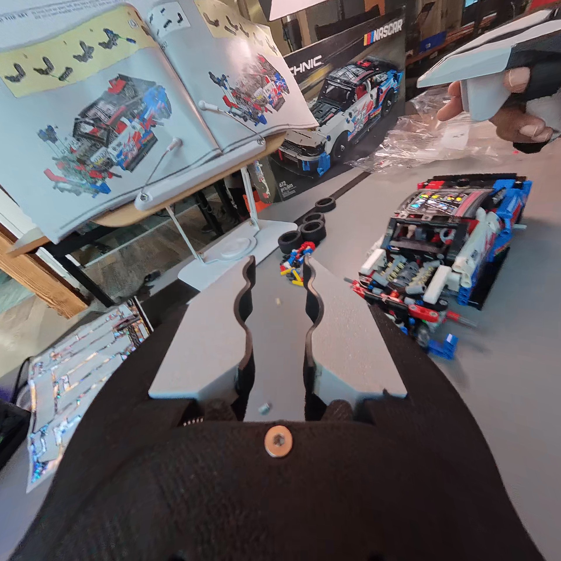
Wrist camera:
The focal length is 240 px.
1. The tyres located at (x=306, y=226): how much farther than the table located at (x=500, y=394)?
0.250 m.
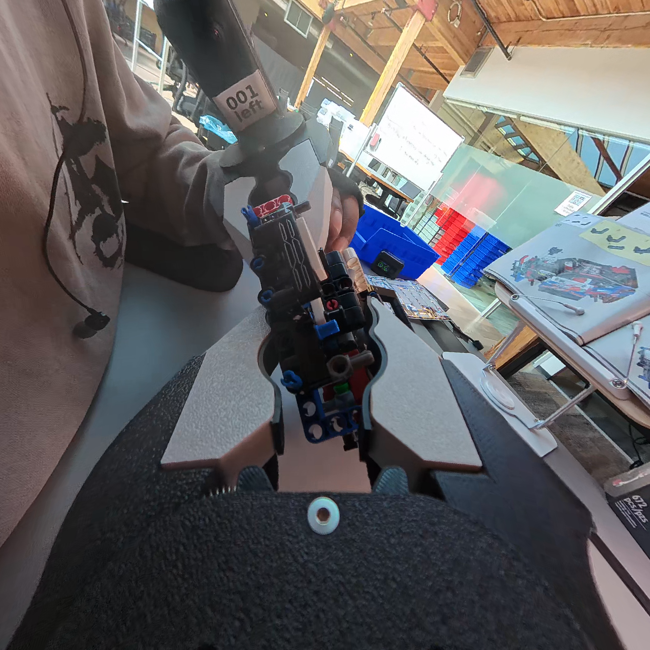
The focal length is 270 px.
2. The spot at pixel (x=498, y=375): how much farther than the stand located at (x=557, y=333)?
0.208 m.
